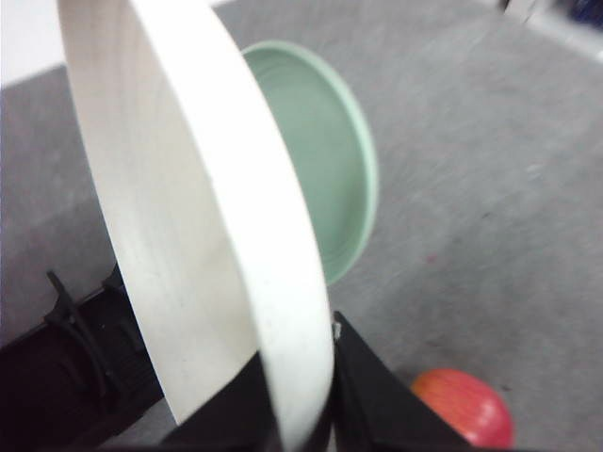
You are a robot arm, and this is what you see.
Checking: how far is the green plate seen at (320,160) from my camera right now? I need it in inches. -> ~13.7 in
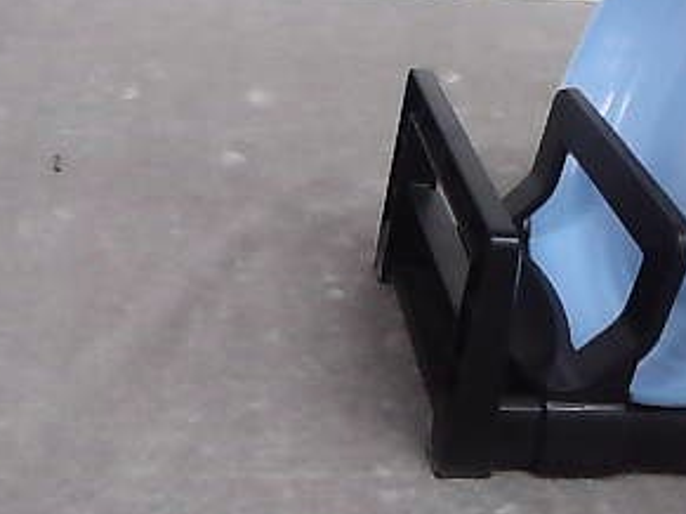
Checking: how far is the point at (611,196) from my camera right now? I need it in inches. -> ~13.1 in
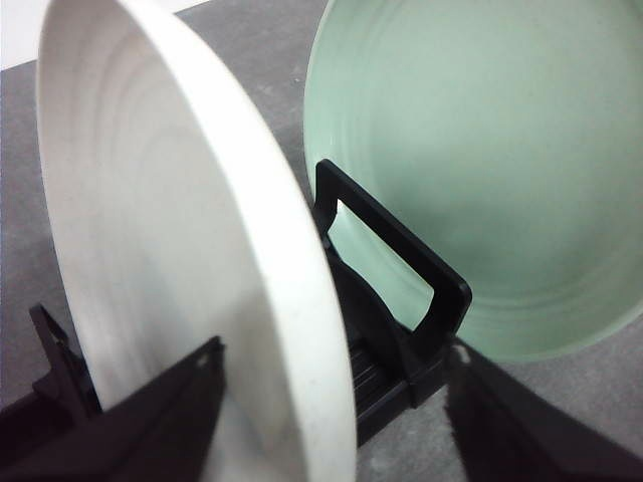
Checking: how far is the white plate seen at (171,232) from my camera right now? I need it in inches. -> ~7.0 in
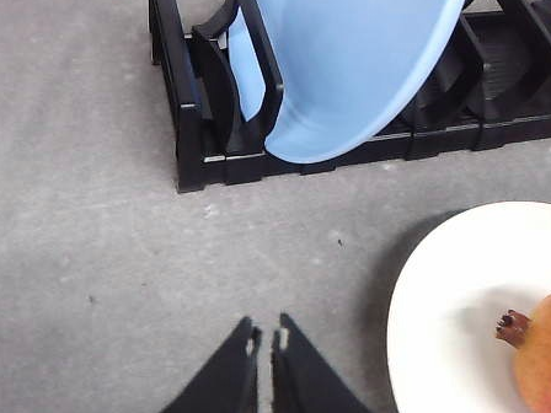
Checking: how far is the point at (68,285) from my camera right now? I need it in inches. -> ~11.9 in
